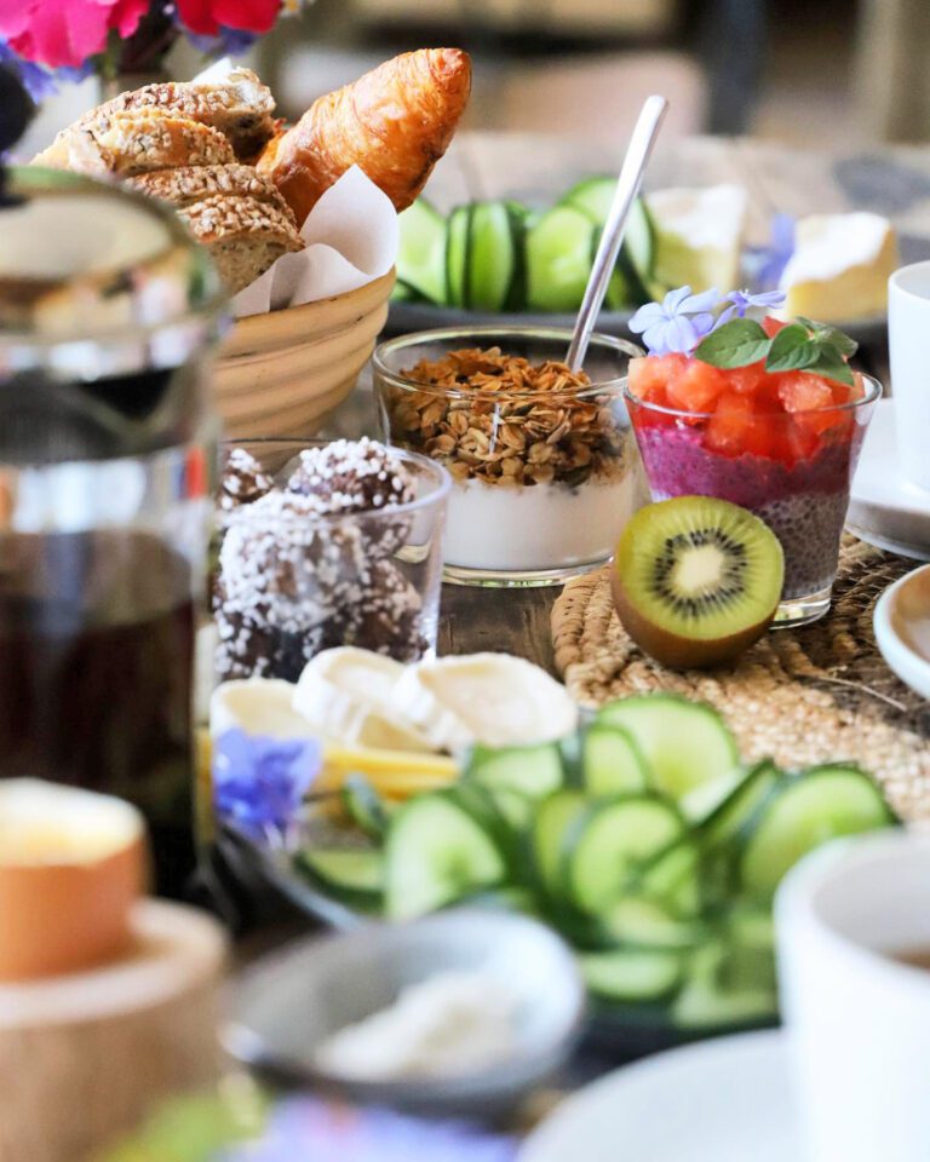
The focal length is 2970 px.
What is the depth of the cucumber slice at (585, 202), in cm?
144.4
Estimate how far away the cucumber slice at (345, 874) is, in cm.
69.1
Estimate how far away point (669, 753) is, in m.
0.742
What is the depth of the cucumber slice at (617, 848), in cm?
66.7
